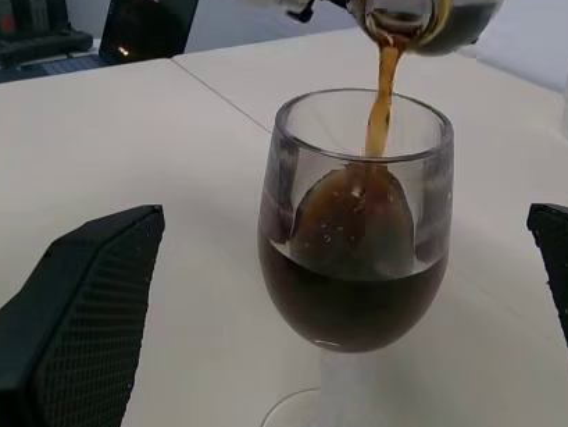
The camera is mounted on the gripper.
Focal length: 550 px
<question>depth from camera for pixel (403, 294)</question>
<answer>19.2 cm</answer>
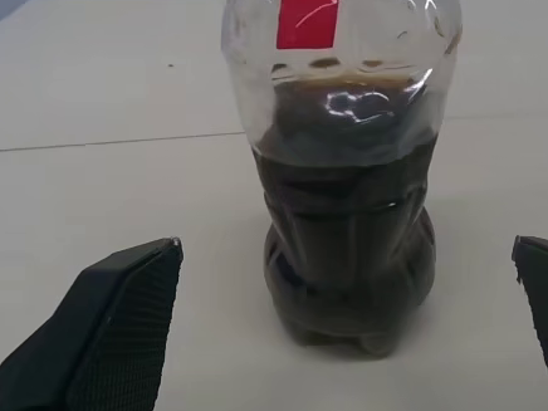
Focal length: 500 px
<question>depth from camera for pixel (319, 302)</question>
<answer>16.1 cm</answer>
